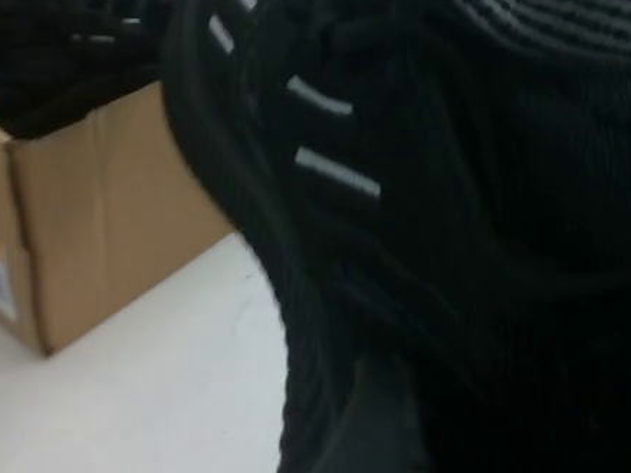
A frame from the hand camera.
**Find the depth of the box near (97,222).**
The box near (97,222) is at a depth of 38.0 cm.

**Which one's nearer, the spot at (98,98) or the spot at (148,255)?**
Between the spot at (148,255) and the spot at (98,98), the nearer to the camera turns out to be the spot at (148,255).

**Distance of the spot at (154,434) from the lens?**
The spot at (154,434) appears at a camera distance of 38.6 cm.

